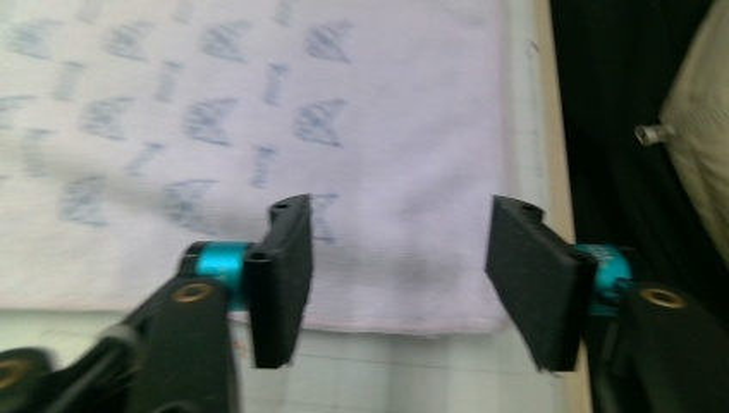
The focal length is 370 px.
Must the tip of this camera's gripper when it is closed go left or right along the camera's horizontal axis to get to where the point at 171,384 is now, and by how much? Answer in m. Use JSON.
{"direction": "left", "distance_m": 0.036}

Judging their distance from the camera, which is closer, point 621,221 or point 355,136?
point 355,136

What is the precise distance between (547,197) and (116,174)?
0.227 m

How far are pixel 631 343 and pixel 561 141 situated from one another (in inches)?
6.17

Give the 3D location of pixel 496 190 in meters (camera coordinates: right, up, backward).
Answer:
(0.066, 0.008, -0.189)

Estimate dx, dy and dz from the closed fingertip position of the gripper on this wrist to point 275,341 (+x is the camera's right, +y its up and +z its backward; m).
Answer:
(-0.028, -0.021, 0.036)

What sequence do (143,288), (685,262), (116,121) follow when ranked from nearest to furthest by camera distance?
(143,288), (116,121), (685,262)

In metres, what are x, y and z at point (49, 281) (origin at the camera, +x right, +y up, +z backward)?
(-0.158, -0.037, -0.185)

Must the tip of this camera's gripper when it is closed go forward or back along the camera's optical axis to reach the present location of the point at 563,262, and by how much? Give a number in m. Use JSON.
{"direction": "back", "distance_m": 0.040}

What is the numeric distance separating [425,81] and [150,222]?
16.6 cm

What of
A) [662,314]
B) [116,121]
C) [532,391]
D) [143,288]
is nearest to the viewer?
[662,314]

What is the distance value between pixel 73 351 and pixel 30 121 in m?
0.136

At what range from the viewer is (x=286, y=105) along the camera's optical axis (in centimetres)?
20.9

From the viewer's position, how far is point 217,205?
0.193 metres

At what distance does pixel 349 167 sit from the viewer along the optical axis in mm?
196

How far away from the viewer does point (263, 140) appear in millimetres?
203

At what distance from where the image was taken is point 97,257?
7.39 inches

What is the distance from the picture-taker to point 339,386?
0.542 feet

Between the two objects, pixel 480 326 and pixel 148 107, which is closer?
pixel 480 326

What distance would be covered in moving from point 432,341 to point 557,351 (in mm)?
99

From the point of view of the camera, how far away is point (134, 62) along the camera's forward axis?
221mm

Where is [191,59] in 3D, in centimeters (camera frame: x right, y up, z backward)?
(-10.4, 8.8, -22.2)

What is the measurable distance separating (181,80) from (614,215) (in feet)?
1.009

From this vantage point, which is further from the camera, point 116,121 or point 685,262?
point 685,262

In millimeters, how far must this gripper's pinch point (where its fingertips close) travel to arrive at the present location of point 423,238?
73

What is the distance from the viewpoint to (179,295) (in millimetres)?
68

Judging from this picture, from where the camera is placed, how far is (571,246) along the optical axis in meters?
0.078
